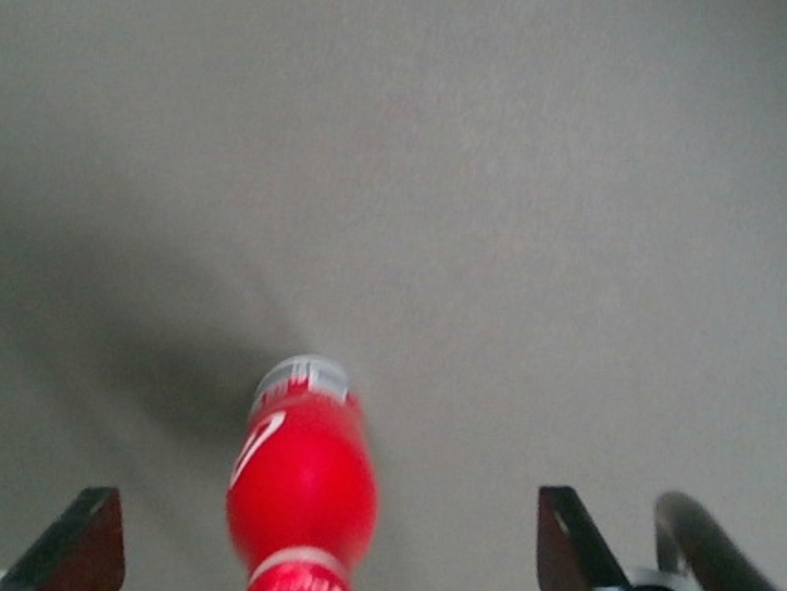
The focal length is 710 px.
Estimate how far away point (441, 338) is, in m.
0.34
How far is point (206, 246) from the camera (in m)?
0.33
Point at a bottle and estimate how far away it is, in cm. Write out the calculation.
Pixel: (303, 492)
Edge pixels: (230, 525), (373, 525)
Apparent span = 373 - 230 = 143 px
Actual span ≈ 4.2 cm
Distance from the camera = focal length * actual span / apparent span = 710 * 4.2 / 143 = 20.9 cm
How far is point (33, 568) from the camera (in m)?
0.11
